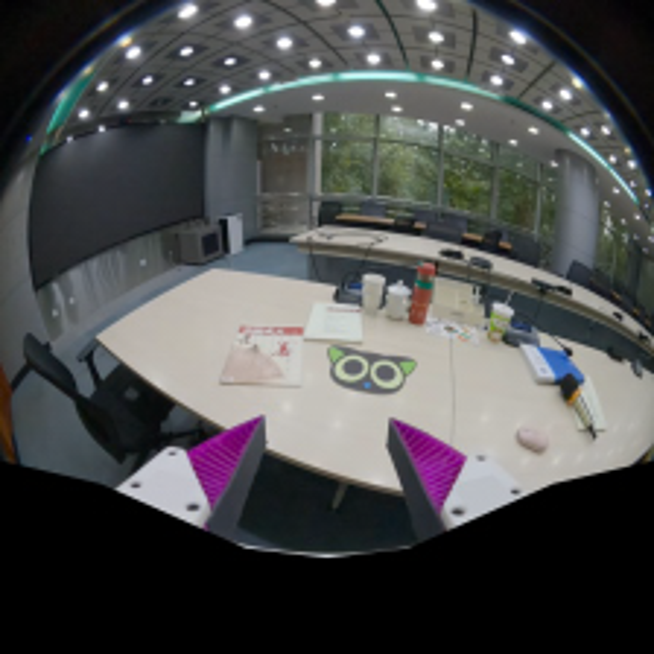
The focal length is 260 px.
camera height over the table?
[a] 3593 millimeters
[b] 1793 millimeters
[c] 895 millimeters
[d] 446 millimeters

d

